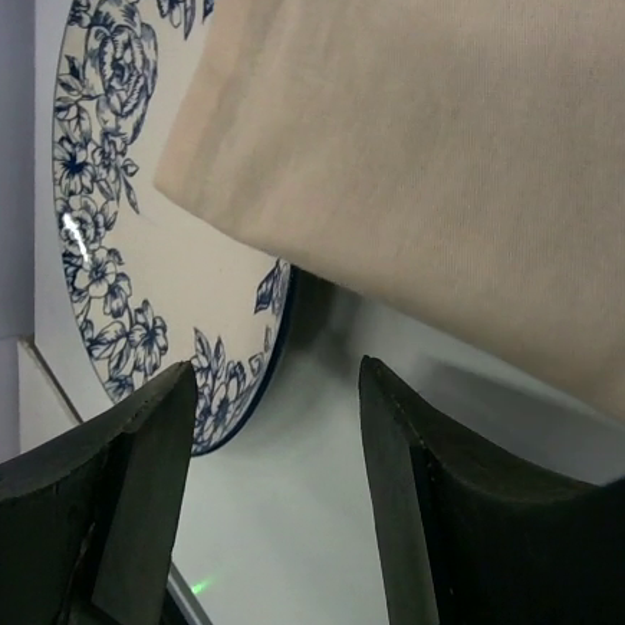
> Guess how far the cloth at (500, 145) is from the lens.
Approximately 12.8 cm.
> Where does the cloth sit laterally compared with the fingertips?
Just about 5.1 cm right.
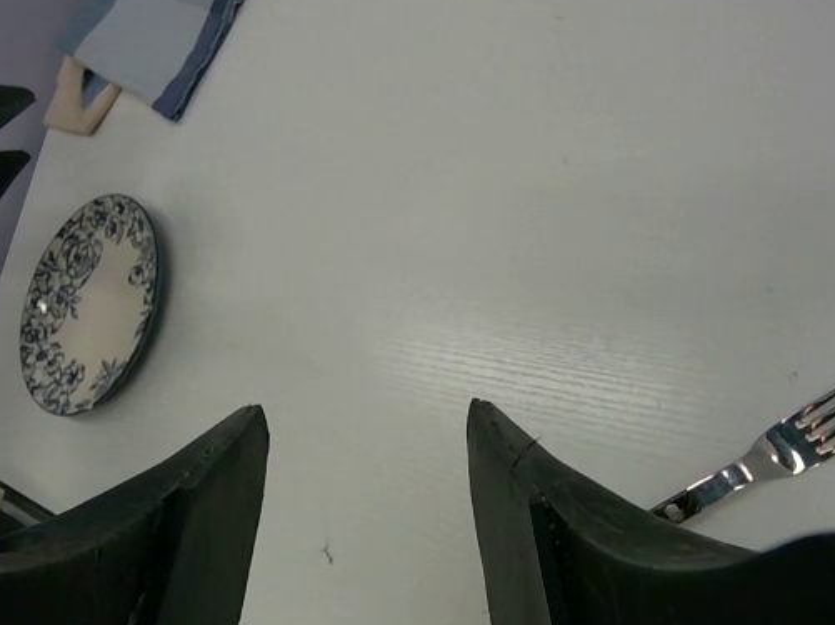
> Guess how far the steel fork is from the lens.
Approximately 29.6 cm.
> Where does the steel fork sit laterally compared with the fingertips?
Just about 19.7 cm right.
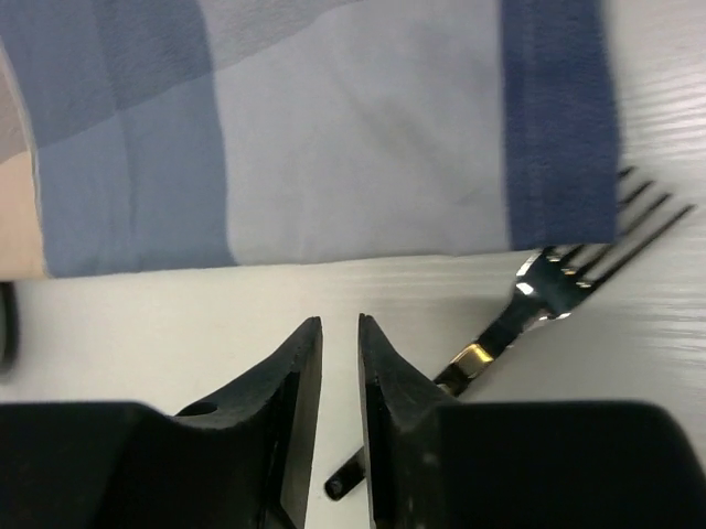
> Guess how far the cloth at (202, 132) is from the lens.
Approximately 25.4 cm.
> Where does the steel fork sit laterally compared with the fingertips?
Just about 8.1 cm right.
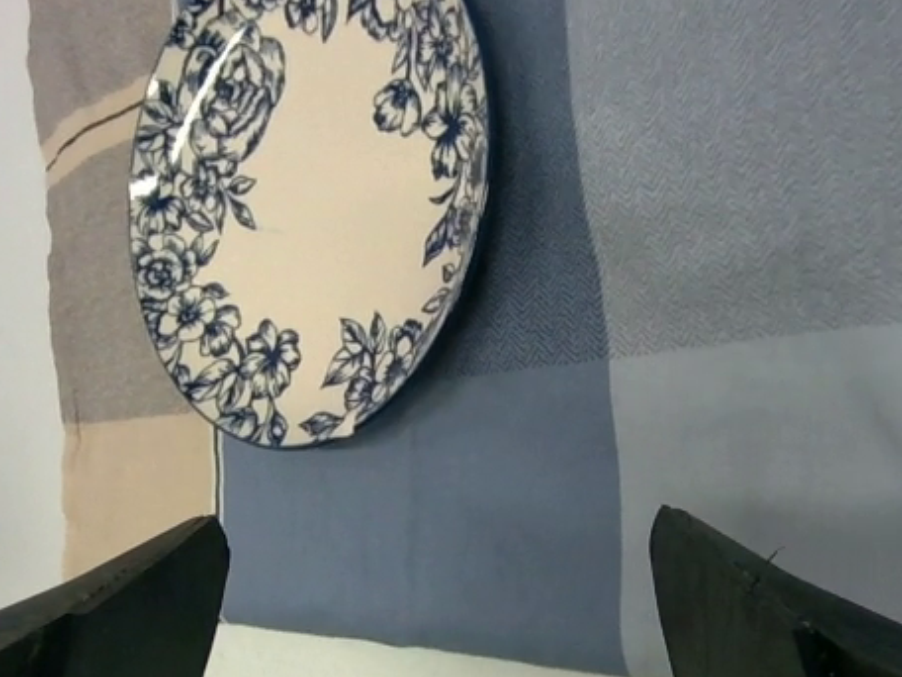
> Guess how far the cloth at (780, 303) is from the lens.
Approximately 22.1 cm.
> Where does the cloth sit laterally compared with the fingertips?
Just about 9.5 cm right.
